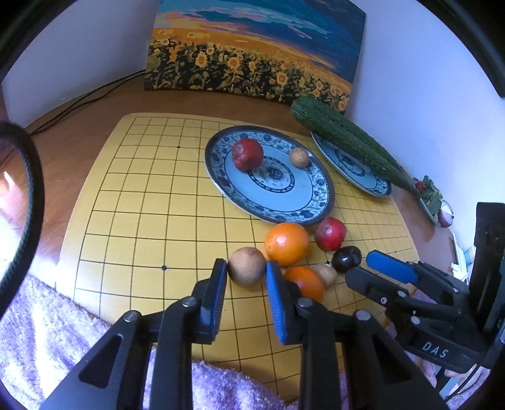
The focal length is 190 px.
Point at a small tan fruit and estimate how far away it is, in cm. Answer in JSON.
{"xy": [246, 262], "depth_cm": 11.6}
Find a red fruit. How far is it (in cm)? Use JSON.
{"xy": [330, 232], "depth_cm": 15.4}
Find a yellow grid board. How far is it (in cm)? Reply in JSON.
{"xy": [150, 208], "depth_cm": 14.7}
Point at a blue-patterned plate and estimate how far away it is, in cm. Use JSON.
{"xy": [277, 191], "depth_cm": 19.3}
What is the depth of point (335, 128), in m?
0.247
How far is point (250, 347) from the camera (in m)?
0.109
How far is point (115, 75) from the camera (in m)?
0.254
